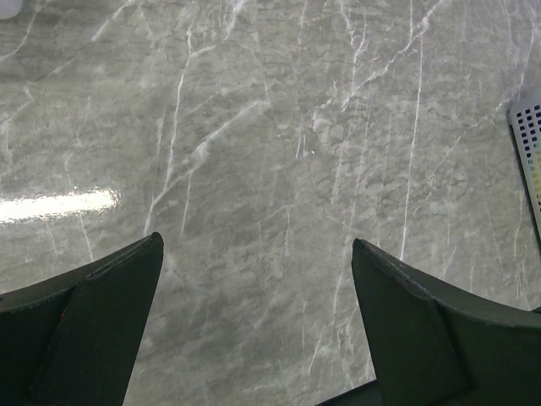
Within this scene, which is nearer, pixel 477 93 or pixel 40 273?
pixel 40 273

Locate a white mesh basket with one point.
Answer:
(527,135)

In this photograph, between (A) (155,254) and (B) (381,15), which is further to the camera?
(B) (381,15)

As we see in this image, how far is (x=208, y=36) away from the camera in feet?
1.071

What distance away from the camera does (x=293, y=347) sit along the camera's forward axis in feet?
1.064

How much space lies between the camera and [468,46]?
496 mm

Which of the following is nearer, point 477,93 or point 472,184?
point 472,184

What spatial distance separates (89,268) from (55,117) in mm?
219

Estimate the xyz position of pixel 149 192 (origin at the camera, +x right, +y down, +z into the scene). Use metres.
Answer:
(-0.104, -0.011, 0.287)

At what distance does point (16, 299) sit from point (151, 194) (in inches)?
8.58

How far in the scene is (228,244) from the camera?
1.017 ft

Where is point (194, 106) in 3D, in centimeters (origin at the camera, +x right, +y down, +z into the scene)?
(-7.0, -9.4, 31.2)

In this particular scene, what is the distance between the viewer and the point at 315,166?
35.9cm

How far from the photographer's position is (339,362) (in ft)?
1.123

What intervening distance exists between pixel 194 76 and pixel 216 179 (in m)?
0.102

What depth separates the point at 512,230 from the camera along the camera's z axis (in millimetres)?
484

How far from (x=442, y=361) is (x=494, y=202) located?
19.55 inches

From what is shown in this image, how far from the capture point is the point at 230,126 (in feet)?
1.065
